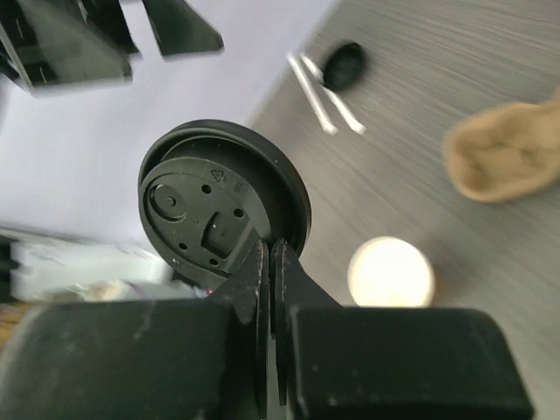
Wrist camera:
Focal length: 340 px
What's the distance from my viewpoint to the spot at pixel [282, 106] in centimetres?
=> About 69.8 cm.
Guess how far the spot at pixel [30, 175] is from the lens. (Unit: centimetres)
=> About 68.2 cm.
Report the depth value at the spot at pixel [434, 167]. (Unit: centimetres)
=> About 46.1 cm.
